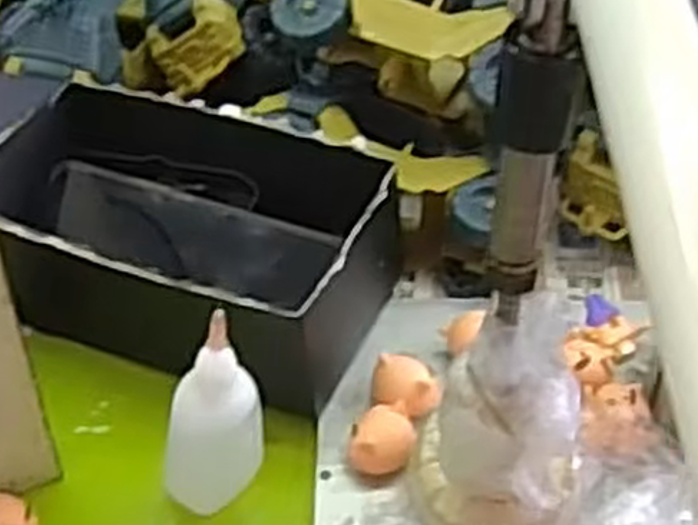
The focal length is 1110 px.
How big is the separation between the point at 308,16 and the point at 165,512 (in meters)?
0.249

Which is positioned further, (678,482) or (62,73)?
(62,73)

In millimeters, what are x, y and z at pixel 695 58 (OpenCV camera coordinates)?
(59, -35, 187)

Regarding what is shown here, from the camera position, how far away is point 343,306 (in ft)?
1.660

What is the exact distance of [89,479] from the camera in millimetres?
476

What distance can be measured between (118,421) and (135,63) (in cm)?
21.7

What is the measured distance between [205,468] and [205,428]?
0.020 meters

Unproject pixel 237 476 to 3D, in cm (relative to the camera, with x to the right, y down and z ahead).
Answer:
(-4.5, 8.6, 45.0)

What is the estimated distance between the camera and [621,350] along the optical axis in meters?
0.506

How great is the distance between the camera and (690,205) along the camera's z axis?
166 mm

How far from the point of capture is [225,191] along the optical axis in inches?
21.30

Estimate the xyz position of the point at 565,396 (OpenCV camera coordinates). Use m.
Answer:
(0.093, 0.058, 0.472)

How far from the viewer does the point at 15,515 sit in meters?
0.442

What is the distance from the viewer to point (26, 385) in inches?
16.83

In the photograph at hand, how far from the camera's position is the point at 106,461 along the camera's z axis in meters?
0.483

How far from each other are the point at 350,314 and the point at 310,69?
16.2cm

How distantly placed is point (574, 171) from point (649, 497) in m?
0.187

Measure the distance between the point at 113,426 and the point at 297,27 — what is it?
0.696 feet

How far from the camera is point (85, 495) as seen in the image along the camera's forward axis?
47.1 cm
